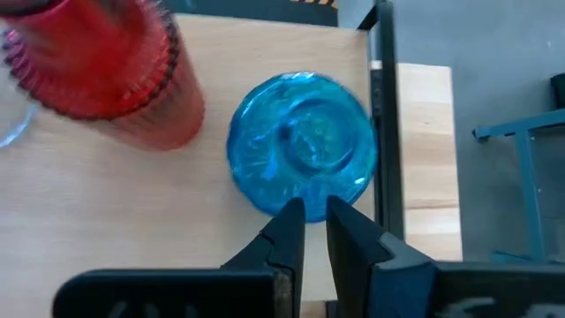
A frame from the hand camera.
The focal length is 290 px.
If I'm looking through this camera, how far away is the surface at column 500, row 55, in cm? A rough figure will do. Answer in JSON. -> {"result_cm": 143}
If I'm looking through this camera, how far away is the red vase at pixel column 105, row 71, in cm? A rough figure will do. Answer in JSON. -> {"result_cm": 9}
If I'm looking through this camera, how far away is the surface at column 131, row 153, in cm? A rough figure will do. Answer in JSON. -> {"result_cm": 18}
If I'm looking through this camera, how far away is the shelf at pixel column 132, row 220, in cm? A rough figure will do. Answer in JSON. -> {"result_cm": 18}
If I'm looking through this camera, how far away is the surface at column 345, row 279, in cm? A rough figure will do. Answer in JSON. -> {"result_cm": 8}
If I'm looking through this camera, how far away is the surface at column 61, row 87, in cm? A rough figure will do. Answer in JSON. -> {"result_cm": 9}
